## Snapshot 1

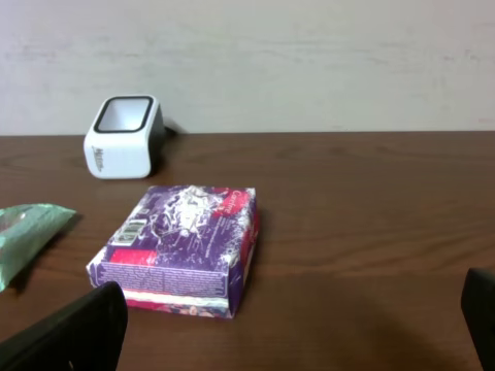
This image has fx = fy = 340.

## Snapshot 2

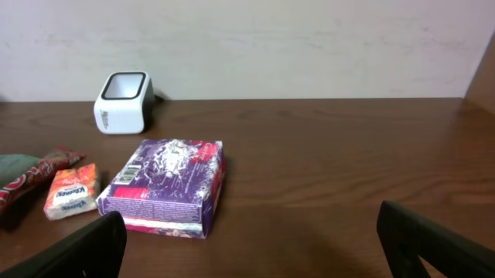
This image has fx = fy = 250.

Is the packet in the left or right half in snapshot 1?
Left.
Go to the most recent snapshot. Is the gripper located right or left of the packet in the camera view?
Right.
